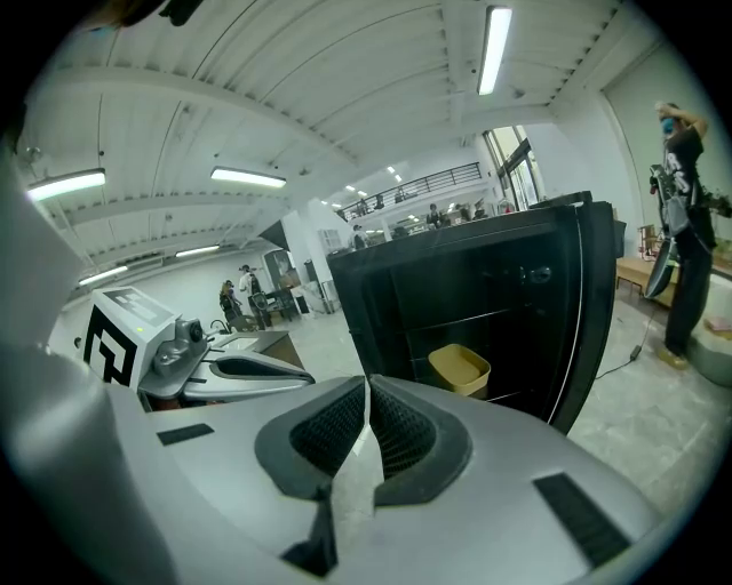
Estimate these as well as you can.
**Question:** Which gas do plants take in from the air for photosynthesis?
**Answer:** Carbon dioxide

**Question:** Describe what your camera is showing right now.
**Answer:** A fisheye view of a bright, white-walled room shows a gripper in front of a black cabinet-like box with a yellow container, with another gripper at the left and people in the background.

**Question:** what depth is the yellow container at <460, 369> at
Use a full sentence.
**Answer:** The yellow container at <460, 369> has a depth from the camera of 0.428 metres.

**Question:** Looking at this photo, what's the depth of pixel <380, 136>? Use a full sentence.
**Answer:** The distance between the lens and pixel <380, 136> is 2.234 metres.

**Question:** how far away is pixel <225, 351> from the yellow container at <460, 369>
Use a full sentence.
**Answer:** The distance separating the yellow container at <460, 369> and pixel <225, 351> is roughly 0.521 metres.

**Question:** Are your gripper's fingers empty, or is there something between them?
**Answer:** There is a flat, pale, blade-like object between the fingers.

